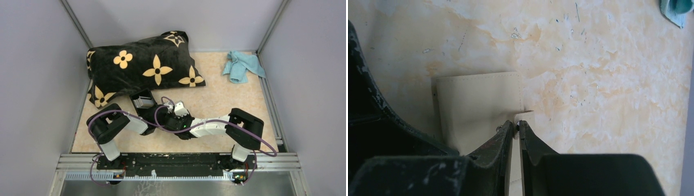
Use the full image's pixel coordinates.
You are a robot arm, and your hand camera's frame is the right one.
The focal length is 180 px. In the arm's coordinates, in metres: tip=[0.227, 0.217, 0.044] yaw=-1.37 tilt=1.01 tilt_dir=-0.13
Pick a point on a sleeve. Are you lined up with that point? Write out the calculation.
Sleeve: pixel (475, 106)
Going straight down, the gripper lands at: (501, 121)
Gap right in the image ≈ -0.032 m
Gap up in the image ≈ 0.015 m
Image right, in the arm's axes = (cos(yaw), sin(yaw)) = (cos(-1.37), sin(-1.37)) = (0.199, -0.980)
Image up, in the arm's axes = (-sin(yaw), cos(yaw)) = (0.980, 0.199)
Move = gap right × image right + gap up × image up = -0.032 × (0.199, -0.980) + 0.015 × (0.980, 0.199) = (0.008, 0.034) m
Target = tip + move = (0.227, 0.217) + (0.008, 0.034) = (0.235, 0.251) m
Length of the move = √(0.008² + 0.034²) = 0.035 m
Lined up (within 0.02 m)? 0.035 ≥ 0.02, so no
